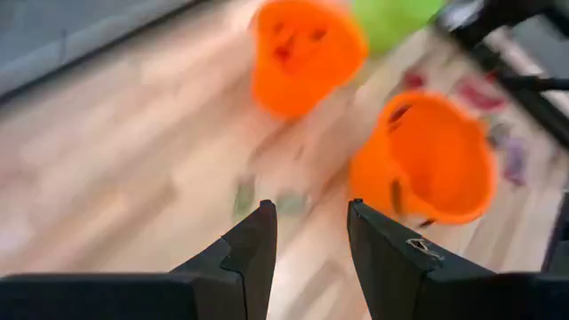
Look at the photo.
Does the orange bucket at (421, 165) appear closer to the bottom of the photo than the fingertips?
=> no
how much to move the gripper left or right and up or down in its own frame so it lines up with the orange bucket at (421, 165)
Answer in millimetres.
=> right by 191 mm / down by 96 mm
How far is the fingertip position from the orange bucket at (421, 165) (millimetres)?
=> approx. 374 mm
